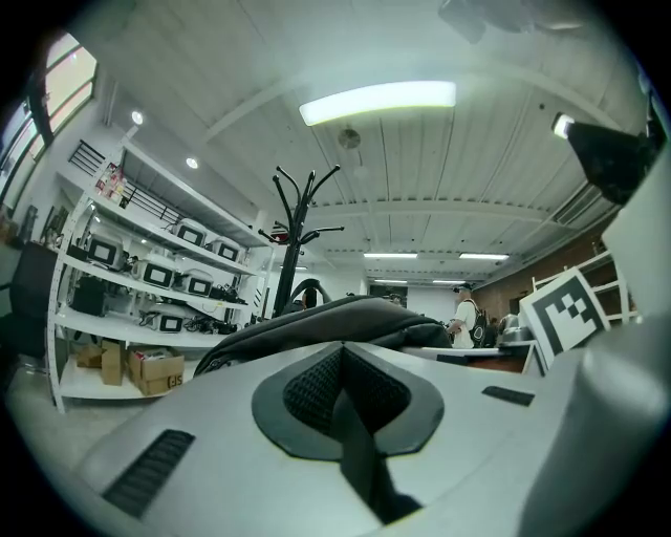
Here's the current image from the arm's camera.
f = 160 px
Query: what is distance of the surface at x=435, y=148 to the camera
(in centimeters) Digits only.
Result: 131.0
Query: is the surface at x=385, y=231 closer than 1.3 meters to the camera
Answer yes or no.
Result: no
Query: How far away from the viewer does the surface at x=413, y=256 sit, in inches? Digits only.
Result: 122.0
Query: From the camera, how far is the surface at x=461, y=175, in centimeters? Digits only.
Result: 152.7
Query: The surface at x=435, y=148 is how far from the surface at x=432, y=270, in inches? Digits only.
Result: 149.3
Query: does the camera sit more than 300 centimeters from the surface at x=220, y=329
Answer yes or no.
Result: no
